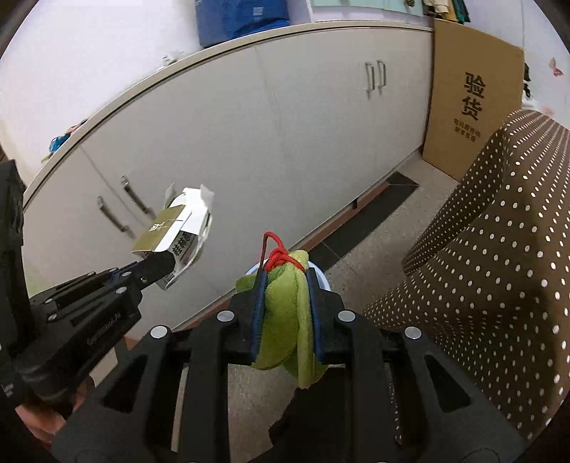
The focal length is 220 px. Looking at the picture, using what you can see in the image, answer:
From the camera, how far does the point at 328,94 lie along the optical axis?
506 millimetres

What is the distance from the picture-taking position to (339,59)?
17.68 inches

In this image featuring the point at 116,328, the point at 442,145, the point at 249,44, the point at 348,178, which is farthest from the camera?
the point at 442,145

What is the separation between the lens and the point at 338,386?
36.7 cm

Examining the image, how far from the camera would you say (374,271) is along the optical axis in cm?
76.8

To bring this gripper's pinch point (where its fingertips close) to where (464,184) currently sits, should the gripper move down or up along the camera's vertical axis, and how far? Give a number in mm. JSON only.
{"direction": "up", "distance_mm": 84}

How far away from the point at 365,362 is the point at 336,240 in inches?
34.03

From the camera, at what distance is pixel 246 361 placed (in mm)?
61

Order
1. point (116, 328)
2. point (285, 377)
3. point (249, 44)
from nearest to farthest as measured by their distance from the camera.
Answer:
point (116, 328) → point (249, 44) → point (285, 377)

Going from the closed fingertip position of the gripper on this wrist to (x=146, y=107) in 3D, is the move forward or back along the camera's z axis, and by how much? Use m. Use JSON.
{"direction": "forward", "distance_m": 0.160}

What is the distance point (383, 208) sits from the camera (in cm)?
93.5

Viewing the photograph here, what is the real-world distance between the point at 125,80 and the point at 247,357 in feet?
2.946

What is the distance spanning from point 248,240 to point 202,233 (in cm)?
51.5

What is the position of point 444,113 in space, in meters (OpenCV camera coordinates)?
(0.780, -0.526, 0.779)

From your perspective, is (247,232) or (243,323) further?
(247,232)

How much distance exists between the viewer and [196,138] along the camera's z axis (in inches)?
15.22

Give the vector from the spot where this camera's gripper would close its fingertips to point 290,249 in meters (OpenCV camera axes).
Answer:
(0.014, 0.078, 0.715)

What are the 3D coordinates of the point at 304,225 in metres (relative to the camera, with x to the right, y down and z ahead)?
(0.065, 0.021, 0.797)

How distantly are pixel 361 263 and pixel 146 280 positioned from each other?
0.792 metres

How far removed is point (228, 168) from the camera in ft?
1.562

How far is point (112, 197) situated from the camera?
33.4 cm

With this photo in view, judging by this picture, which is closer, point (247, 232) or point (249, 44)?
point (249, 44)

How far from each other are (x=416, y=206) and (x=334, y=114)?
0.626 metres

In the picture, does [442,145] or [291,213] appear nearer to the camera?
[291,213]

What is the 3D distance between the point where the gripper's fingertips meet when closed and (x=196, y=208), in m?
0.085

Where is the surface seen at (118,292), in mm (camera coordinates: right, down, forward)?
(-83, 36, 81)

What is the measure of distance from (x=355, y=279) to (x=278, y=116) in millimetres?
614
